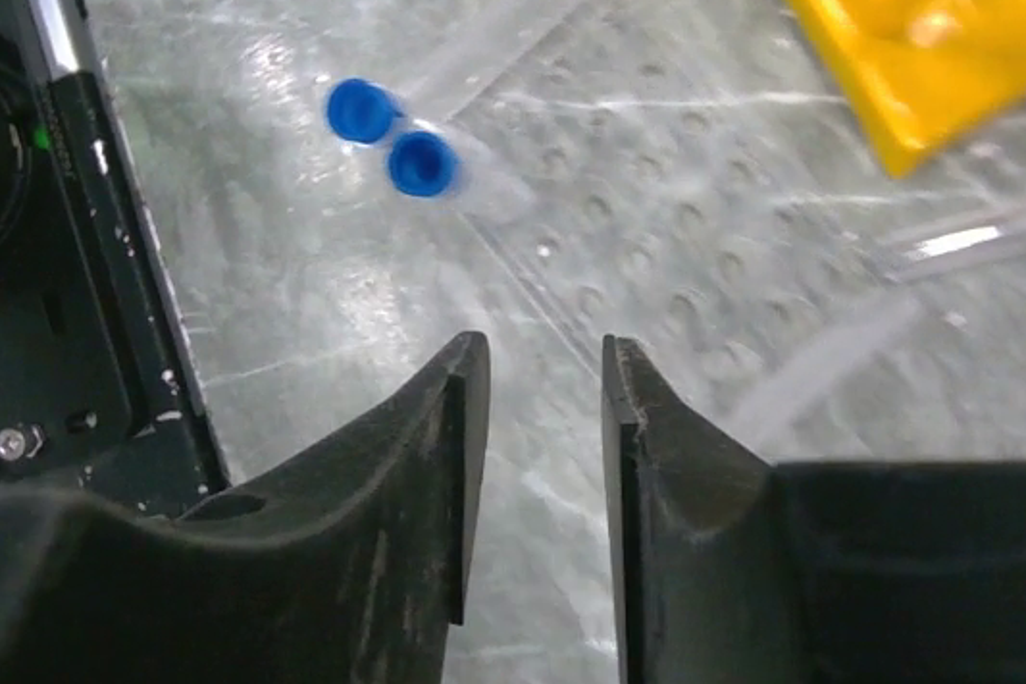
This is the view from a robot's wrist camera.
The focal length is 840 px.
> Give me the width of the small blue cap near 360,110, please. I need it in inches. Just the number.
0.5
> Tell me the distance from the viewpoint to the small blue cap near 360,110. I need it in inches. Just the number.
6.6
